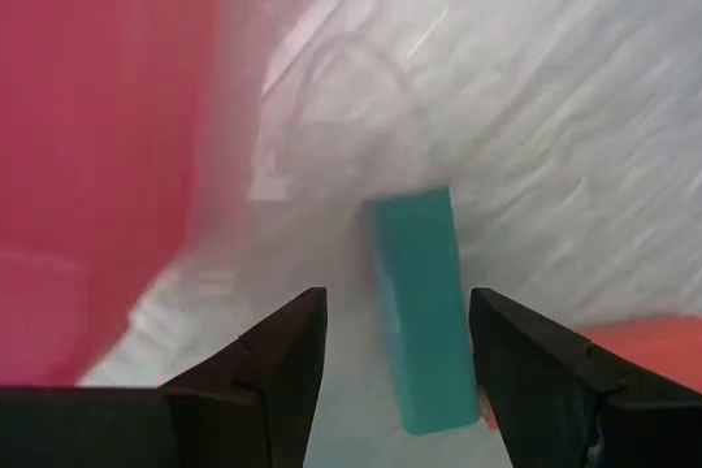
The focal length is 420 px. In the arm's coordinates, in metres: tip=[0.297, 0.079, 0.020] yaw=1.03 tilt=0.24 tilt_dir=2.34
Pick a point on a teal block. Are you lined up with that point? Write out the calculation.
Teal block: at (423, 306)
Where the gripper would land: (377, 292)
Error right in the image ≈ 0.014 m
Error up in the image ≈ -0.003 m
Image right, in the arm's axes = (cos(yaw), sin(yaw)) = (cos(1.03), sin(1.03)) = (0.515, 0.857)
Image up, in the arm's axes = (-sin(yaw), cos(yaw)) = (-0.857, 0.515)
Move = error right × image right + error up × image up = 0.014 × (0.515, 0.857) + (-0.003) × (-0.857, 0.515) = (0.010, 0.010) m
New position = tip + move = (0.297, 0.079) + (0.010, 0.010) = (0.307, 0.089) m
Distance to move = √(0.010² + 0.010²) = 0.014 m
Lined up (within 0.02 m)? 0.014 < 0.02, so yes
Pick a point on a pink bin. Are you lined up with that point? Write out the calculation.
Pink bin: at (59, 169)
Where the gripper would land: (377, 292)
Error right in the image ≈ -0.095 m
Error up in the image ≈ 0.038 m
Image right, in the arm's axes = (cos(yaw), sin(yaw)) = (cos(1.03), sin(1.03)) = (0.515, 0.857)
Image up, in the arm's axes = (-sin(yaw), cos(yaw)) = (-0.857, 0.515)
Move = error right × image right + error up × image up = -0.095 × (0.515, 0.857) + 0.038 × (-0.857, 0.515) = (-0.081, -0.062) m
New position = tip + move = (0.297, 0.079) + (-0.081, -0.062) = (0.216, 0.017) m
Distance to move = √((-0.081)² + (-0.062)²) = 0.102 m
Lined up (within 0.02 m)? 0.102 ≥ 0.02, so no
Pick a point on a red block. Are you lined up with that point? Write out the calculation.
Red block: at (657, 351)
Where the gripper would land: (377, 292)
Error right in the image ≈ 0.089 m
Error up in the image ≈ -0.019 m
Image right, in the arm's axes = (cos(yaw), sin(yaw)) = (cos(1.03), sin(1.03)) = (0.515, 0.857)
Image up, in the arm's axes = (-sin(yaw), cos(yaw)) = (-0.857, 0.515)
Move = error right × image right + error up × image up = 0.089 × (0.515, 0.857) + (-0.019) × (-0.857, 0.515) = (0.062, 0.066) m
New position = tip + move = (0.297, 0.079) + (0.062, 0.066) = (0.359, 0.145) m
Distance to move = √(0.062² + 0.066²) = 0.091 m
Lined up (within 0.02 m)? 0.091 ≥ 0.02, so no
